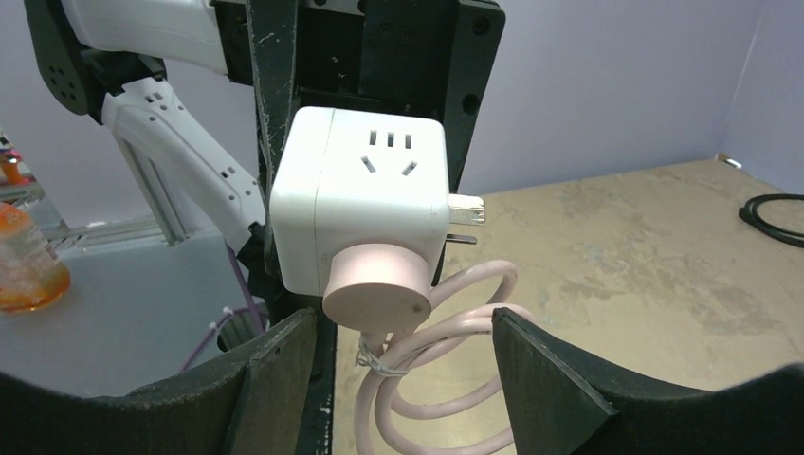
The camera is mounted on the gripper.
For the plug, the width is 55 millimetres.
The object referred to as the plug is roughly 78 millimetres long.
